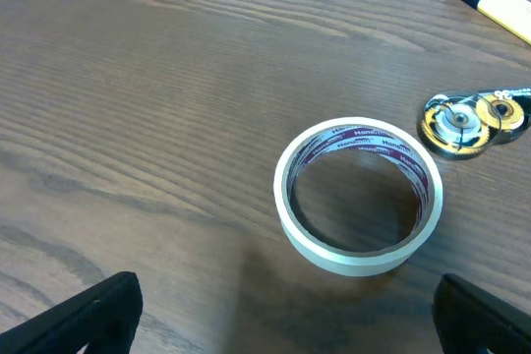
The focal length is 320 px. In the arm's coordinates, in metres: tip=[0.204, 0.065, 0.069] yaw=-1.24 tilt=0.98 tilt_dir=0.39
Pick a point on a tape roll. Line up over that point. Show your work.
Tape roll: at (358, 195)
Spot straight below the gripper: (295, 319)
Error right in the image ≈ 0.039 m
Error up in the image ≈ 0.070 m
Image right, in the arm's axes = (cos(yaw), sin(yaw)) = (cos(-1.24), sin(-1.24)) = (0.325, -0.946)
Image up, in the arm's axes = (-sin(yaw), cos(yaw)) = (0.946, 0.325)
Move = error right × image right + error up × image up = 0.039 × (0.325, -0.946) + 0.070 × (0.946, 0.325) = (0.079, -0.014) m
Target = tip + move = (0.204, 0.065) + (0.079, -0.014) = (0.283, 0.051) m
Distance to move = √(0.079² + (-0.014)²) = 0.080 m
Lined up already (within 0.02 m)? 0.080 ≥ 0.02, so no
